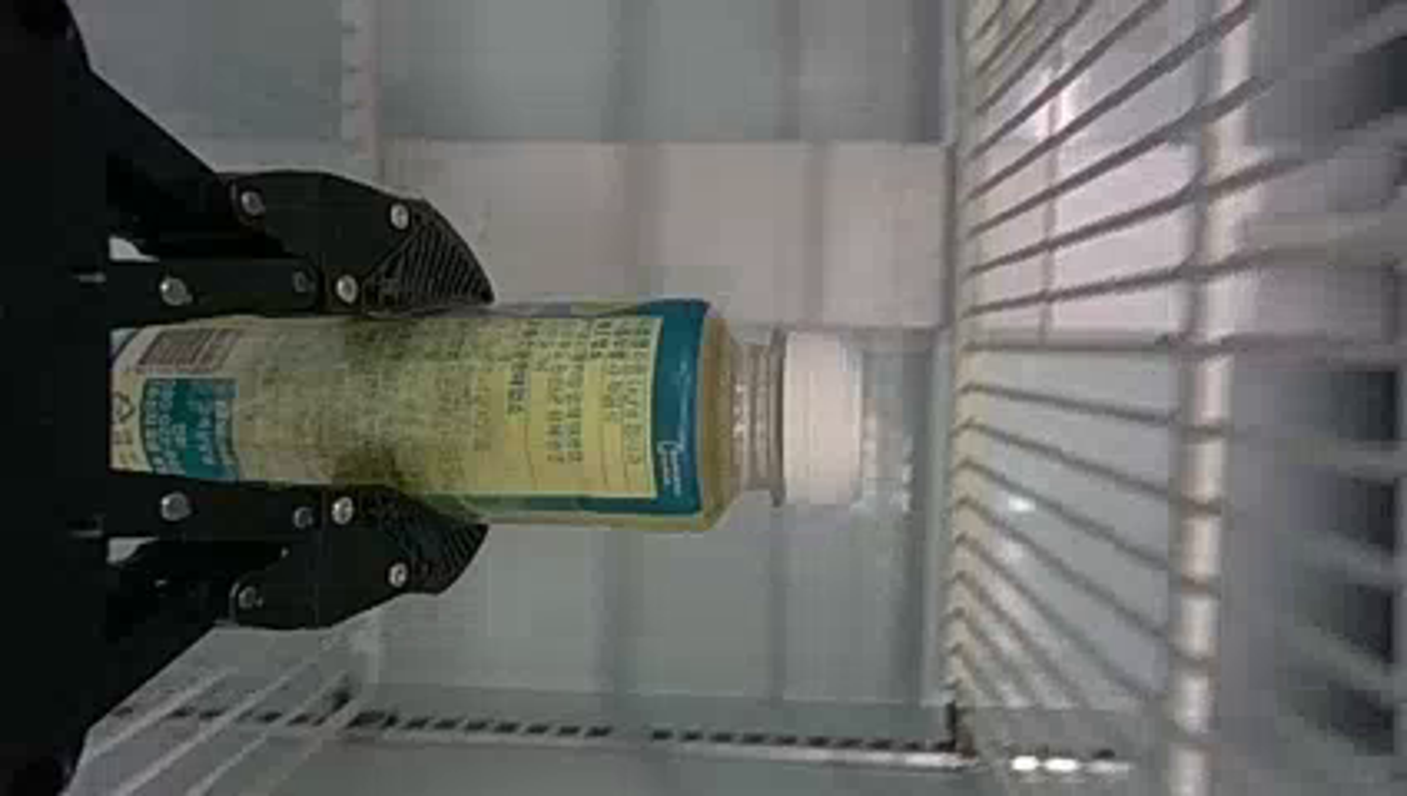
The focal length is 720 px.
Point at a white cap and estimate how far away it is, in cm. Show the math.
Pixel: (824, 359)
Endpoints: (822, 333), (822, 502)
Size in pixels = 502 - 333 = 169 px
Physical size ~ 3.7 cm
Distance = focal length * physical size / size in pixels = 720 * 3.7 / 169 = 15.8 cm
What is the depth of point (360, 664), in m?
0.345
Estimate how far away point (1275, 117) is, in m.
0.321
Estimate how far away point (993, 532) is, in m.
0.299
